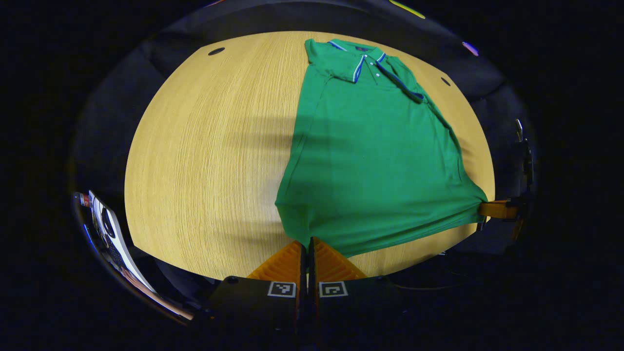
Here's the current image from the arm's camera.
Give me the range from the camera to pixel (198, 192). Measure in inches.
7.2 inches from the camera.
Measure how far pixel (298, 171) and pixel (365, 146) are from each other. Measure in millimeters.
That's roughly 110 millimeters.
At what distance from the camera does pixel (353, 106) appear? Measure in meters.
About 0.240 meters.
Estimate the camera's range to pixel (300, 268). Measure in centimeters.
Somewhere near 9.3 centimeters.
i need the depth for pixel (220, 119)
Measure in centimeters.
20.5 centimeters or so.
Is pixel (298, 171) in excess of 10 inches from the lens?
No.
